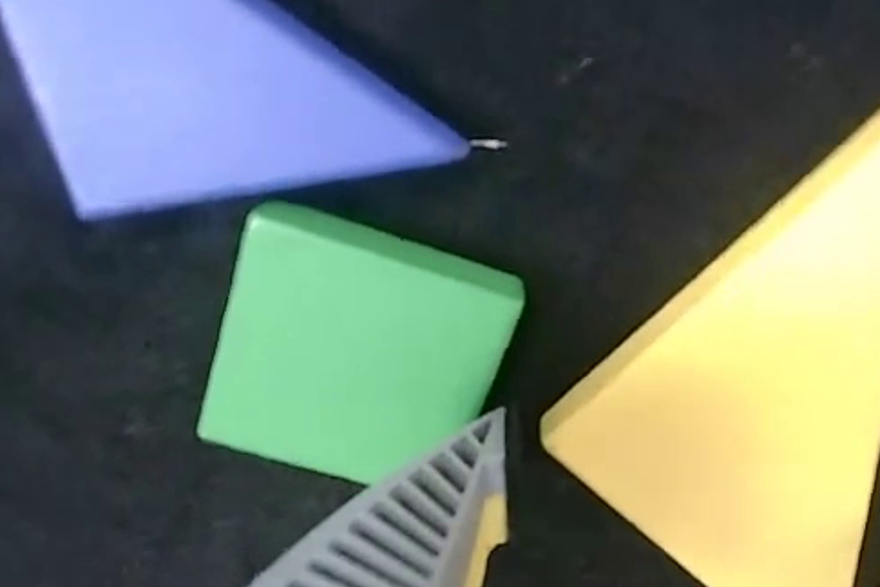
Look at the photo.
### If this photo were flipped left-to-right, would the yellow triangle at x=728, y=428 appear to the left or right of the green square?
left

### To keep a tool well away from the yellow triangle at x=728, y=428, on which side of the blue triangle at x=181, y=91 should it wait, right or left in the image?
left

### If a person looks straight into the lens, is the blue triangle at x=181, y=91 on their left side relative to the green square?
no

